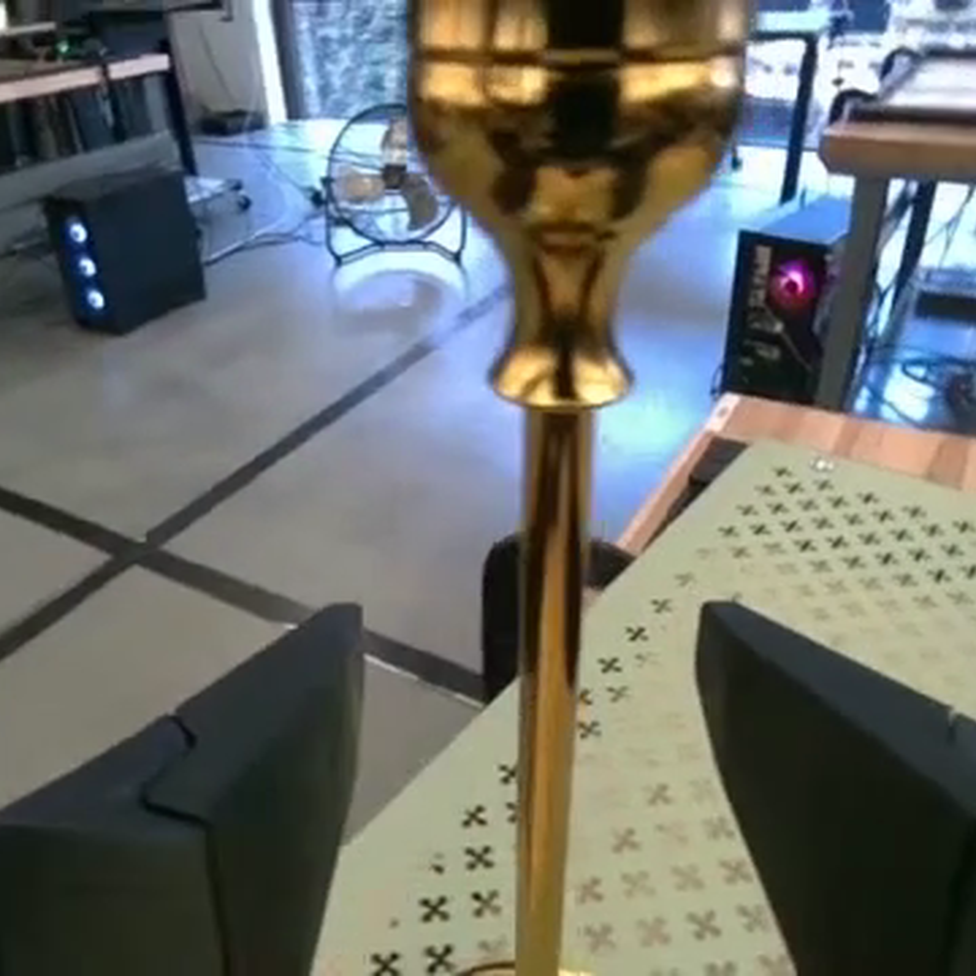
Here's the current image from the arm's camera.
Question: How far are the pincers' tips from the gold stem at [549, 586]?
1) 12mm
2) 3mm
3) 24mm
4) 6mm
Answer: 3

